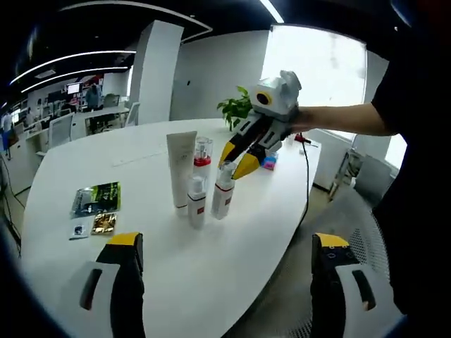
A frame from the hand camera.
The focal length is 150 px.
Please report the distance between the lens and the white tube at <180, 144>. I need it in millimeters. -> 240 millimeters
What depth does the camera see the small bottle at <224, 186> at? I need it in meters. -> 0.247 meters
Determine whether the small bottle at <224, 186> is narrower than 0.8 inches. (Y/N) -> N
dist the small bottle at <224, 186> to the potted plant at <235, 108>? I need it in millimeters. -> 885 millimeters
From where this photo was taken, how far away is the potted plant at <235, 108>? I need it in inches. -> 39.5 inches
